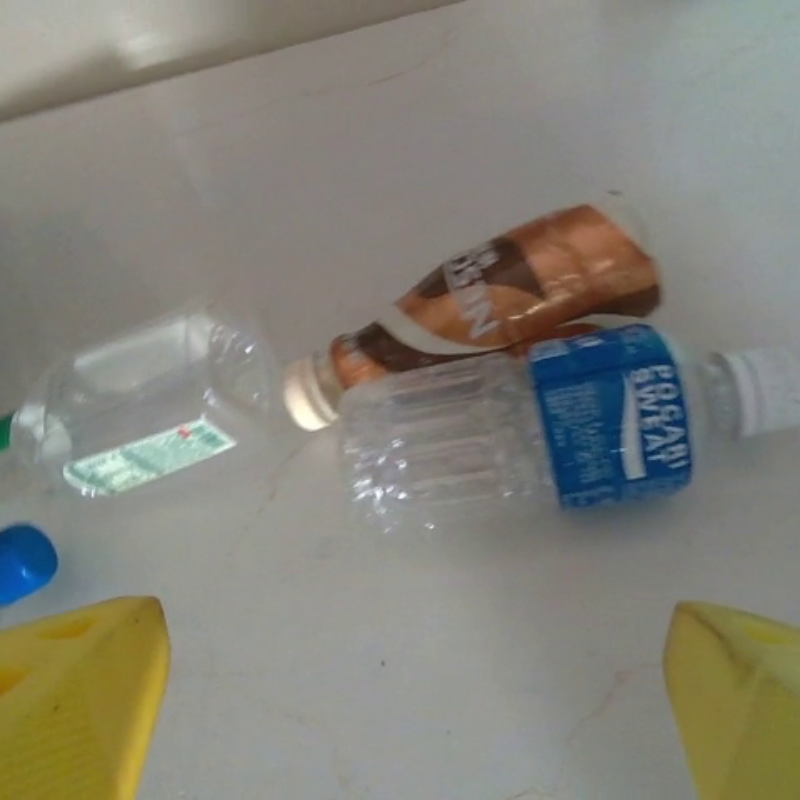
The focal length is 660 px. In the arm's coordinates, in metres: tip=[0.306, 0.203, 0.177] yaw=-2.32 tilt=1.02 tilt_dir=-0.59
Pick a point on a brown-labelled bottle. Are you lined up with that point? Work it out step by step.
Brown-labelled bottle: pixel (529, 280)
Going straight down, the gripper lands at: (530, 725)
Gap right in the image ≈ 0.017 m
Gap up in the image ≈ 0.150 m
Image right, in the arm's axes = (cos(yaw), sin(yaw)) = (cos(-2.32), sin(-2.32)) = (-0.681, -0.732)
Image up, in the arm's axes = (-sin(yaw), cos(yaw)) = (0.732, -0.681)
Move = gap right × image right + gap up × image up = 0.017 × (-0.681, -0.732) + 0.150 × (0.732, -0.681) = (0.098, -0.115) m
Target = tip + move = (0.306, 0.203) + (0.098, -0.115) = (0.404, 0.088) m
Length of the move = √(0.098² + (-0.115)²) = 0.151 m
Lined up (within 0.02 m)? 0.151 ≥ 0.02, so no
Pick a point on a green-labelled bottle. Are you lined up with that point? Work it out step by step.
Green-labelled bottle: pixel (114, 425)
Going straight down, the gripper lands at: (530, 725)
Gap right in the image ≈ -0.161 m
Gap up in the image ≈ 0.113 m
Image right, in the arm's axes = (cos(yaw), sin(yaw)) = (cos(-2.32), sin(-2.32)) = (-0.681, -0.732)
Image up, in the arm's axes = (-sin(yaw), cos(yaw)) = (0.732, -0.681)
Move = gap right × image right + gap up × image up = -0.161 × (-0.681, -0.732) + 0.113 × (0.732, -0.681) = (0.192, 0.041) m
Target = tip + move = (0.306, 0.203) + (0.192, 0.041) = (0.498, 0.244) m
Length of the move = √(0.192² + 0.041²) = 0.196 m
Lined up (within 0.02 m)? 0.196 ≥ 0.02, so no
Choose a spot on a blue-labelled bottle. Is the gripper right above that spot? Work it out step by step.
Blue-labelled bottle: pixel (545, 437)
Going straight down, the gripper lands at: (530, 725)
Gap right in the image ≈ 0.018 m
Gap up in the image ≈ 0.082 m
Image right, in the arm's axes = (cos(yaw), sin(yaw)) = (cos(-2.32), sin(-2.32)) = (-0.681, -0.732)
Image up, in the arm's axes = (-sin(yaw), cos(yaw)) = (0.732, -0.681)
Move = gap right × image right + gap up × image up = 0.018 × (-0.681, -0.732) + 0.082 × (0.732, -0.681) = (0.048, -0.069) m
Target = tip + move = (0.306, 0.203) + (0.048, -0.069) = (0.354, 0.134) m
Length of the move = √(0.048² + (-0.069)²) = 0.084 m
Lined up (within 0.02 m)? 0.084 ≥ 0.02, so no
